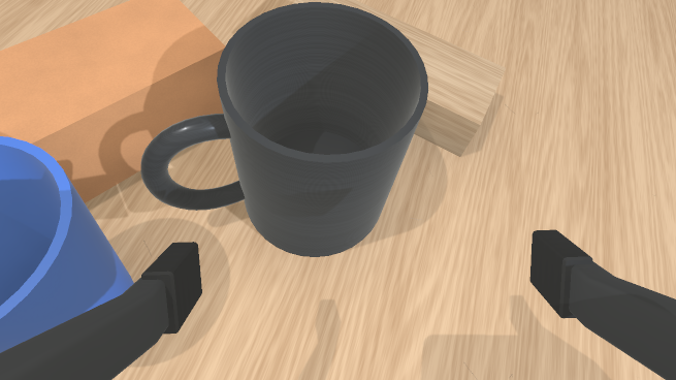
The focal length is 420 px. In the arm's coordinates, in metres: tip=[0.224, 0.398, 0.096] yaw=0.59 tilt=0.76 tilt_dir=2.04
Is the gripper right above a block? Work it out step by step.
Block: pixel (86, 89)
Where the gripper would land if it went straight down: (333, 337)
Offset right in the picture ~ -0.117 m
Offset up in the picture ~ 0.096 m
Picture right, in the arm's axes = (cos(yaw), sin(yaw)) = (cos(0.59), sin(0.59)) = (0.831, 0.556)
Picture up, in the arm's axes = (-sin(yaw), cos(yaw)) = (-0.556, 0.831)
Move = offset right * picture right + offset up * picture up = -0.117 * (0.831, 0.556) + 0.096 * (-0.556, 0.831) = (-0.151, 0.015) m
Goal = tip + move = (0.224, 0.398) + (-0.151, 0.015) = (0.073, 0.413) m
Distance to move = sqrt((-0.151)**2 + 0.015**2) = 0.152 m
Lined up (within 0.02 m)? 0.152 >= 0.02, so no
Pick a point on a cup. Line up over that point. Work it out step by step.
Cup: pixel (0, 246)
Where the gripper would land if it went straight down: (333, 337)
Offset right in the picture ~ -0.135 m
Offset up in the picture ~ 0.029 m
Picture right, in the arm's axes = (cos(yaw), sin(yaw)) = (cos(0.59), sin(0.59)) = (0.831, 0.556)
Picture up, in the arm's axes = (-sin(yaw), cos(yaw)) = (-0.556, 0.831)
Move = offset right * picture right + offset up * picture up = -0.135 * (0.831, 0.556) + 0.029 * (-0.556, 0.831) = (-0.128, -0.051) m
Goal = tip + move = (0.224, 0.398) + (-0.128, -0.051) = (0.096, 0.347) m
Distance to move = sqrt((-0.128)**2 + (-0.051)**2) = 0.138 m
Lined up to begin with (within 0.02 m)? 0.138 >= 0.02, so no
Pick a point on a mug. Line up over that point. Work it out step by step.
Mug: pixel (307, 106)
Where the gripper would land if it went straight down: (333, 337)
Offset right in the picture ~ -0.017 m
Offset up in the picture ~ 0.115 m
Picture right, in the arm's axes = (cos(yaw), sin(yaw)) = (cos(0.59), sin(0.59)) = (0.831, 0.556)
Picture up, in the arm's axes = (-sin(yaw), cos(yaw)) = (-0.556, 0.831)
Move = offset right * picture right + offset up * picture up = -0.017 * (0.831, 0.556) + 0.115 * (-0.556, 0.831) = (-0.078, 0.086) m
Goal = tip + move = (0.224, 0.398) + (-0.078, 0.086) = (0.146, 0.484) m
Distance to move = sqrt((-0.078)**2 + 0.086**2) = 0.116 m
Lined up to begin with (within 0.02 m)? 0.116 >= 0.02, so no
